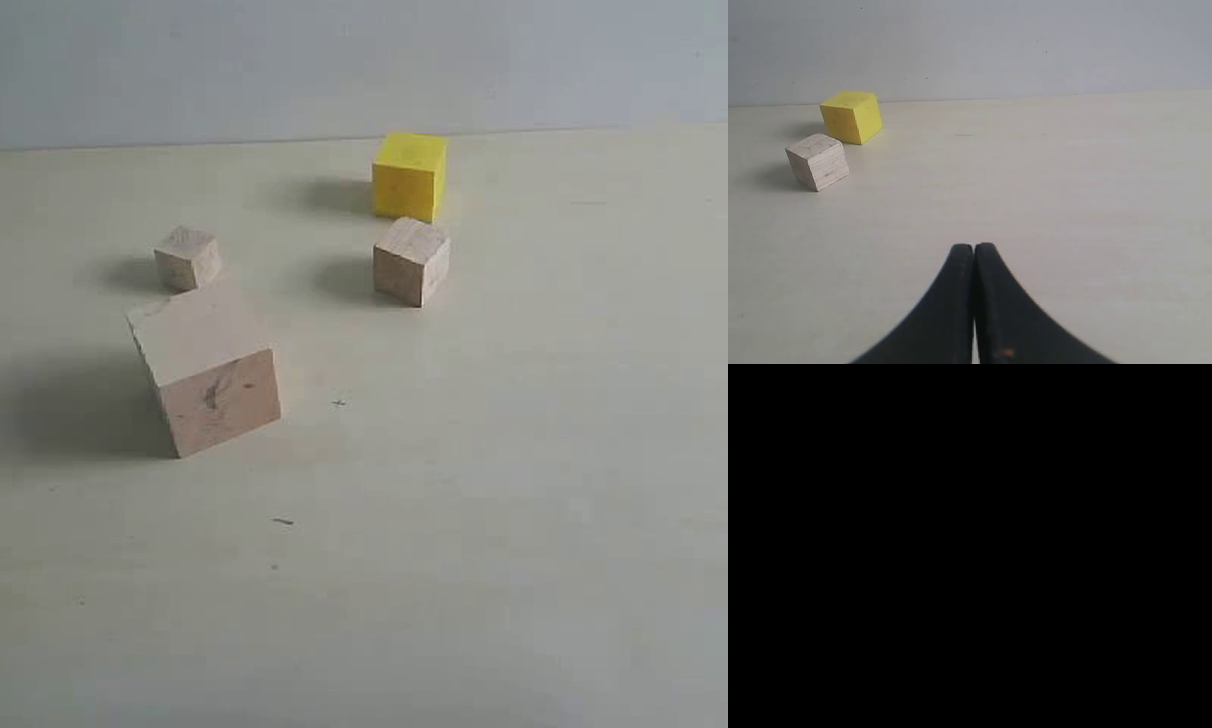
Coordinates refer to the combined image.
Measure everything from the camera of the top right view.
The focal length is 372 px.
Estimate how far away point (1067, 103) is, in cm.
64.8
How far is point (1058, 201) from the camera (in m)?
0.429
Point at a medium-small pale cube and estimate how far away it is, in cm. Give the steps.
Pixel: (817, 160)
Opposite edges: (793, 173), (843, 149)
Size in the image = √((843 − 793)² + (173 − 149)²) = 55 px
True size ≈ 7.1 cm
Depth = focal length × true size ÷ size in the image = 372 × 7.1 ÷ 55 = 48.0 cm
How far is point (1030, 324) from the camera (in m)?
0.073
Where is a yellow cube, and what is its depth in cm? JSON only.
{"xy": [850, 115], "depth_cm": 54.5}
